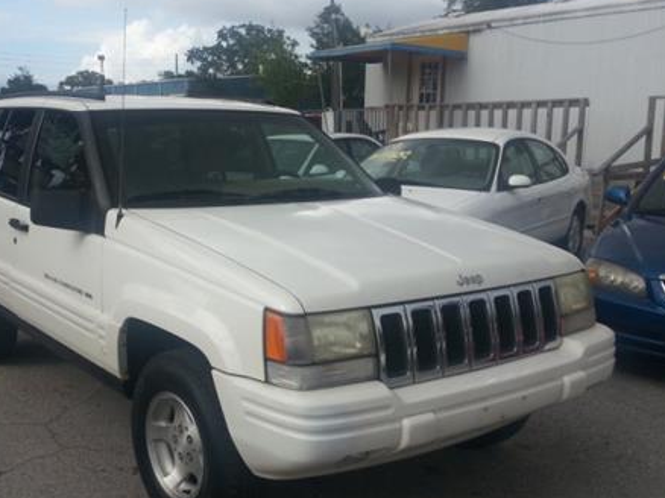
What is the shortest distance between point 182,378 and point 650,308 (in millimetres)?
3391

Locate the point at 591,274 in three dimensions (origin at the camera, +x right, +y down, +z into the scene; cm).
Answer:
(175, 17, 585)

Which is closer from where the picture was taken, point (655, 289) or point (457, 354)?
point (457, 354)

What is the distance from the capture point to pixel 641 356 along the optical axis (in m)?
6.34

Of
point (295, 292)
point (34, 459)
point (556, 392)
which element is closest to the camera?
point (295, 292)

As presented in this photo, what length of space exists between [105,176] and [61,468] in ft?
4.92

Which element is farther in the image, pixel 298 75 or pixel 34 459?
pixel 298 75

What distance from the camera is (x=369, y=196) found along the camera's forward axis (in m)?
4.74

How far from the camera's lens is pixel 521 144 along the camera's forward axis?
916cm

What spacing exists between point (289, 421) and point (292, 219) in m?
1.33

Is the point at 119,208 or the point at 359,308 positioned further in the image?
the point at 119,208

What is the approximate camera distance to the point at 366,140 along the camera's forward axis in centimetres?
1308

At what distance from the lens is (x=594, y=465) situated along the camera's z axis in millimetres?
4330

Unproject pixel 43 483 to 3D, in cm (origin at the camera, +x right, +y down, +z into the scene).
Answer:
(-141, 115, 398)

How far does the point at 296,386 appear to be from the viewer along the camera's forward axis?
295cm

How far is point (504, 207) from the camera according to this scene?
826 centimetres

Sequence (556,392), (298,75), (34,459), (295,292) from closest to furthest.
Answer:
(295,292) < (556,392) < (34,459) < (298,75)

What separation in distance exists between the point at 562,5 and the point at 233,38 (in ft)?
142

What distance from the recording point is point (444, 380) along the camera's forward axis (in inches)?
128

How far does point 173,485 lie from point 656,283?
3.46 metres

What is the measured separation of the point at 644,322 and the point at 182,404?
3.33 metres

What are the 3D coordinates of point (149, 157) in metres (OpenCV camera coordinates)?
(-0.93, -0.47, 4.23)

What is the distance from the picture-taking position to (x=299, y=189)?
4.55 meters
